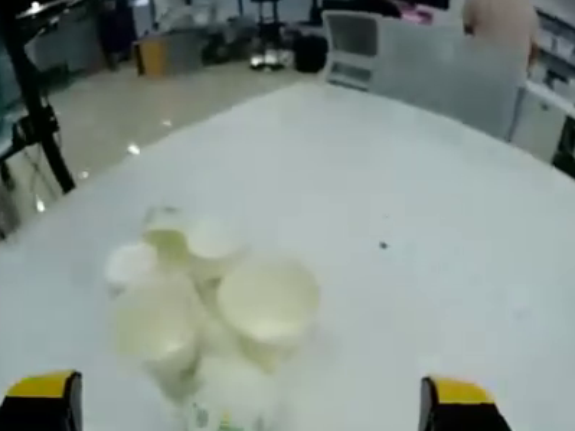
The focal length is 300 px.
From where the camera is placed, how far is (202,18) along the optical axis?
4.253 metres

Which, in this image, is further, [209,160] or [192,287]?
[209,160]

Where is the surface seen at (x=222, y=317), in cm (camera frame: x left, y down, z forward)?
(4.3, 6.9, 19.4)

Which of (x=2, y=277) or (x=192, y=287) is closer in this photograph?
(x=192, y=287)

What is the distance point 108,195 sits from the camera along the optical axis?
0.456 m

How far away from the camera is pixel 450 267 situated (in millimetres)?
337

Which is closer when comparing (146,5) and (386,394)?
(386,394)

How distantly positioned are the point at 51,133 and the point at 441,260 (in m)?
0.738

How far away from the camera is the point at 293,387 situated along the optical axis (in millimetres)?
230

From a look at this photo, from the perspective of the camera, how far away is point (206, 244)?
24.6 centimetres

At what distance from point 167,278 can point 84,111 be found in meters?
4.563

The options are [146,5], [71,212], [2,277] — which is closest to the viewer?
[2,277]

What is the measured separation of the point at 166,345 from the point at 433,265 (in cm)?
30.5

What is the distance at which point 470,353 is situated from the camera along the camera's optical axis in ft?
0.809

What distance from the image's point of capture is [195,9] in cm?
413.2

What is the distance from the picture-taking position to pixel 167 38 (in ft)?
13.260

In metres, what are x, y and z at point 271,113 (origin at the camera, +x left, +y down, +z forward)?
(0.033, -0.250, 0.716)

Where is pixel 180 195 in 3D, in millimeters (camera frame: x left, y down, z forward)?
(162, -33, 448)

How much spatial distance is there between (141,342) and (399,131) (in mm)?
650

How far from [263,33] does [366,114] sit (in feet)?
15.452

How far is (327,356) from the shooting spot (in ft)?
0.830

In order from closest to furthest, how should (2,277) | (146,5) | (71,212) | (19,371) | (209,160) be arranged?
1. (19,371)
2. (2,277)
3. (71,212)
4. (209,160)
5. (146,5)

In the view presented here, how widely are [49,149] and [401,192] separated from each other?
69.7 centimetres
